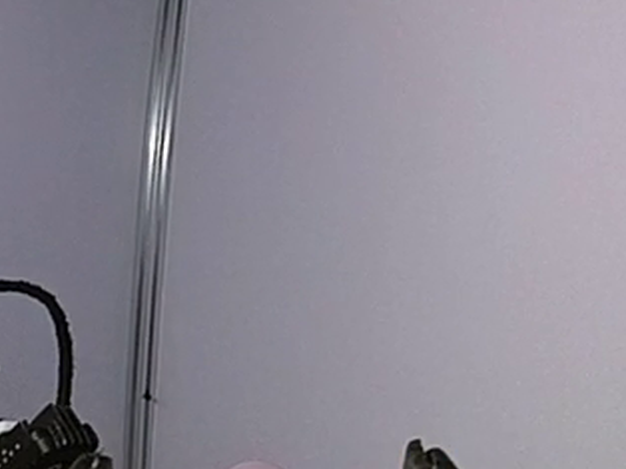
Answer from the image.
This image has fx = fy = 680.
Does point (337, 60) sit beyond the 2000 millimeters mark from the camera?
no
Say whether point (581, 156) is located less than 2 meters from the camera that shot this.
yes
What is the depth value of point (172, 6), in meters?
It's roughly 0.983 meters from the lens.
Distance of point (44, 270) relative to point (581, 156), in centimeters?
66.2 centimeters or so.
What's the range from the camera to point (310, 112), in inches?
Looks like 34.8 inches.
